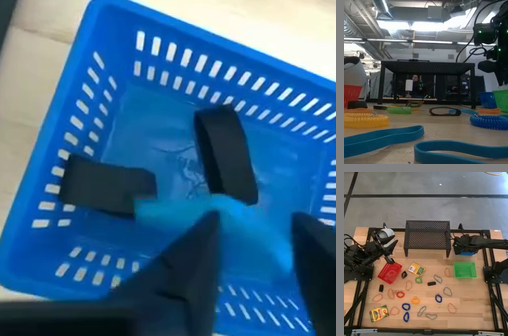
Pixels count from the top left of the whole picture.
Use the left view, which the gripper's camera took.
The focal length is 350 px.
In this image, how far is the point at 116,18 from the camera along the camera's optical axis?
145mm

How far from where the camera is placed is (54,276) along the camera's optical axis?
0.450 feet

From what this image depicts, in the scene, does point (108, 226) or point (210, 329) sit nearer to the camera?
point (210, 329)

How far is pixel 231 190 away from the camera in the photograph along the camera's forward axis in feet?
0.558

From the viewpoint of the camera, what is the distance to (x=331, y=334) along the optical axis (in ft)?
0.238

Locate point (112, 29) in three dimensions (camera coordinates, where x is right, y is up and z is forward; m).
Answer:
(-0.022, 0.057, 0.151)

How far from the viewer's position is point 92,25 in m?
0.139

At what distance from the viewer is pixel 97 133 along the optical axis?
0.574 feet

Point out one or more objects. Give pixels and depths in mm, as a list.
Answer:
- blue basket [109, 126]: 187 mm

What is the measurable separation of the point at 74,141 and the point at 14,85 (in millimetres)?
62

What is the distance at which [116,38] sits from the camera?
0.156 metres

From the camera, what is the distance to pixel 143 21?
144 millimetres

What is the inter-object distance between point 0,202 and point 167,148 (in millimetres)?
85

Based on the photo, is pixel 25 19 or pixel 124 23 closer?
pixel 124 23

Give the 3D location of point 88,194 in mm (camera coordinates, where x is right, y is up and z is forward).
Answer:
(-31, -11, 149)

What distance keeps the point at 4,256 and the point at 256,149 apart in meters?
0.131

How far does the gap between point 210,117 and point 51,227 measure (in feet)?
0.296

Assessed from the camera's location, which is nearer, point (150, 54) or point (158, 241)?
point (150, 54)
